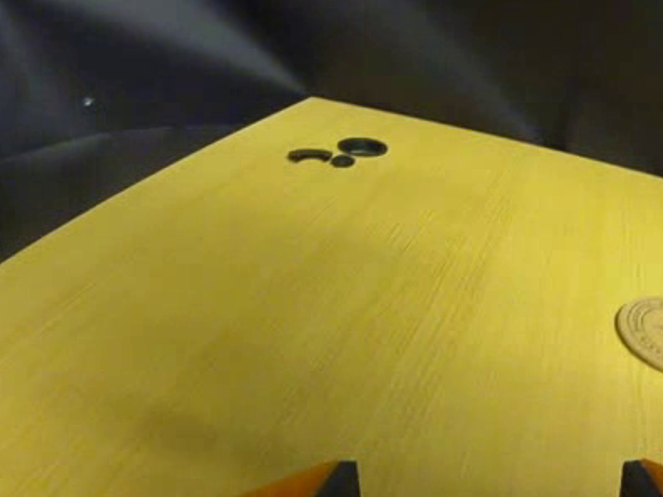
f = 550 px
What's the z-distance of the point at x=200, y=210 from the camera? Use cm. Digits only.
42.1
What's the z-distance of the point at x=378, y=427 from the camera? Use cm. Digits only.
24.6
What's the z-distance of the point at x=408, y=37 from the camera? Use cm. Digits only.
55.6
